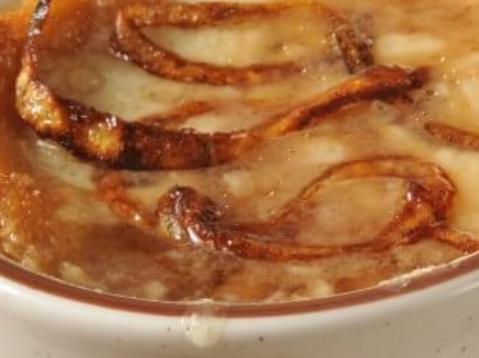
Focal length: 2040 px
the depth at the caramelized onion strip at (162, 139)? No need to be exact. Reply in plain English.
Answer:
Around 11 inches.
